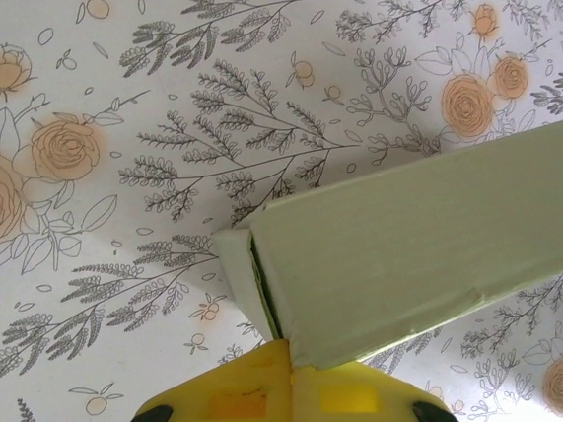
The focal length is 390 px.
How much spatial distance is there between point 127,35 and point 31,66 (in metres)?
0.043

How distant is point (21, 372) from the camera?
163mm

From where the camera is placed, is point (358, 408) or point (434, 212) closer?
point (358, 408)

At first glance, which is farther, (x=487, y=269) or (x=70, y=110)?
(x=70, y=110)

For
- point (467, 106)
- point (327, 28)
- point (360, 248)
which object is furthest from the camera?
point (467, 106)

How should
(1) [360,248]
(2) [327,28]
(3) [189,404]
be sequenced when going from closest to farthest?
(3) [189,404] < (1) [360,248] < (2) [327,28]

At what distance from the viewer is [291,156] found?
0.200m

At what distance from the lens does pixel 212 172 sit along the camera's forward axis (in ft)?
0.617

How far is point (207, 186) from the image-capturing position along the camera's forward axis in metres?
0.187

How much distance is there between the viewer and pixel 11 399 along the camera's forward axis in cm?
16.1

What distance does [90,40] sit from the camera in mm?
173

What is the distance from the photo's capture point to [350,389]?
0.070m

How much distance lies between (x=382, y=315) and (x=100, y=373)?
146 mm

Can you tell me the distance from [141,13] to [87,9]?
0.023m

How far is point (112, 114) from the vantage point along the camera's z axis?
6.89 inches

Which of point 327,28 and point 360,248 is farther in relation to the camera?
point 327,28

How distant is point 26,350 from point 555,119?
33.3cm

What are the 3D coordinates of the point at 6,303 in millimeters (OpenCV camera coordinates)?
(-117, 39, 161)

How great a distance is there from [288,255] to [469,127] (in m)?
0.197

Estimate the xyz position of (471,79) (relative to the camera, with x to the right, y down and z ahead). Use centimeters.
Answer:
(11.7, -8.1, 23.6)

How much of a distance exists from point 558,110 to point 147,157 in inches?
10.47

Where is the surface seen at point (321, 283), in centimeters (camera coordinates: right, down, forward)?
(0.9, 1.6, 8.5)

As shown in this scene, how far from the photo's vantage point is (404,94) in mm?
221
